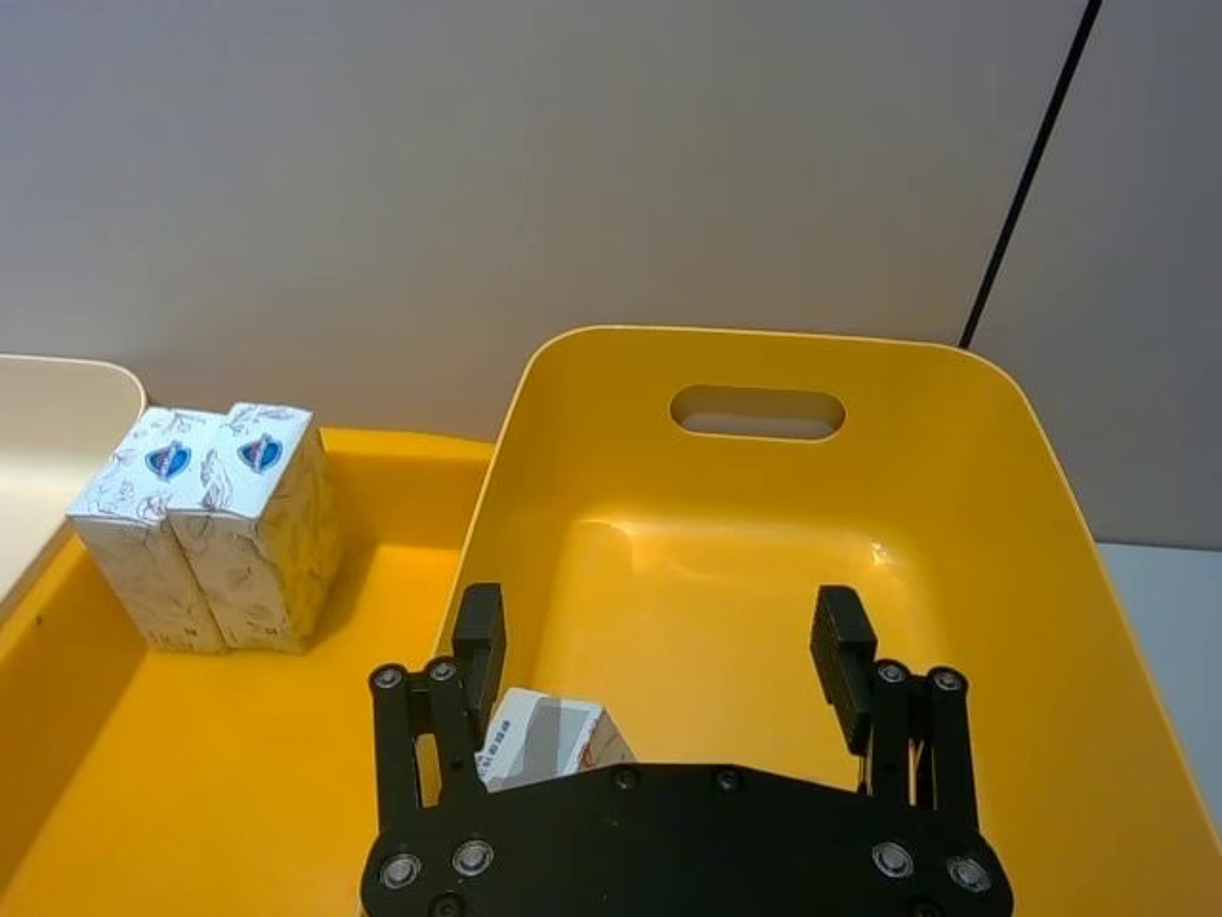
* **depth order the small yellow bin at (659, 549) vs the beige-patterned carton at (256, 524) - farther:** The small yellow bin.
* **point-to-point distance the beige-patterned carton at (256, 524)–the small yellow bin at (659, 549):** 194 mm.
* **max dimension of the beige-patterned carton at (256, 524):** 110 mm.
